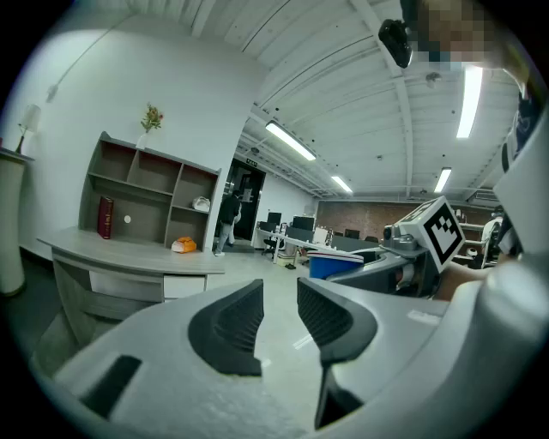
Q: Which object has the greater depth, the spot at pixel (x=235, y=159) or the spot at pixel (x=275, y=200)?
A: the spot at pixel (x=275, y=200)
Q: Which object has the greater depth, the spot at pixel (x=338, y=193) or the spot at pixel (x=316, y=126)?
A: the spot at pixel (x=338, y=193)
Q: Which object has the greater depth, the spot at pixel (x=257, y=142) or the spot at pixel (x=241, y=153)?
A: the spot at pixel (x=241, y=153)
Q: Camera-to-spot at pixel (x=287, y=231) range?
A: about 3.09 m
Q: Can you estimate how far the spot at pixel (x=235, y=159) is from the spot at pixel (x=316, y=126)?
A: about 2.37 m
